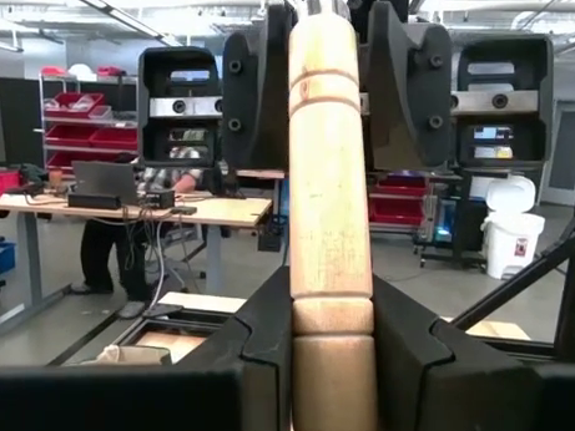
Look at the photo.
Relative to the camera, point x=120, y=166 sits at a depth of 85 in.
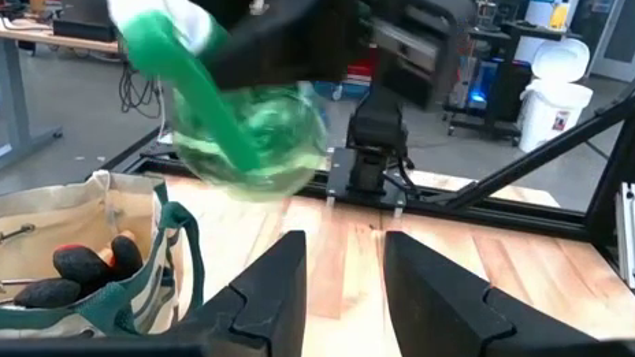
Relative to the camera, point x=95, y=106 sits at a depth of 133 in.
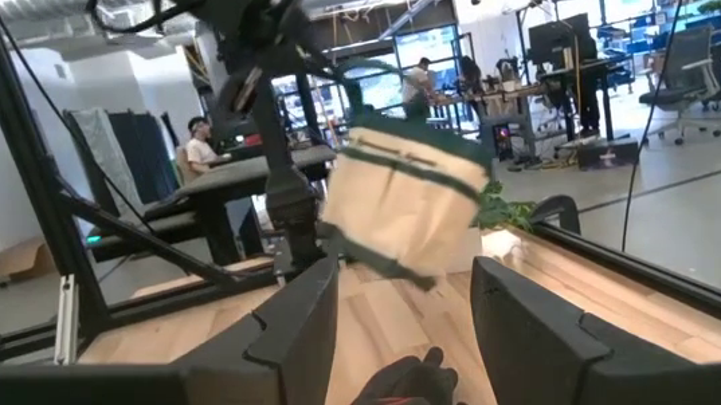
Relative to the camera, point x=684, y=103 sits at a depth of 170 in.
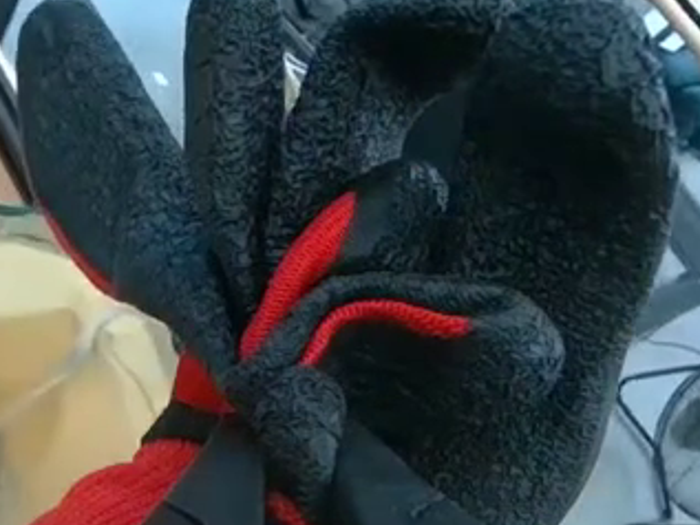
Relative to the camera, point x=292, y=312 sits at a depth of 4 in.
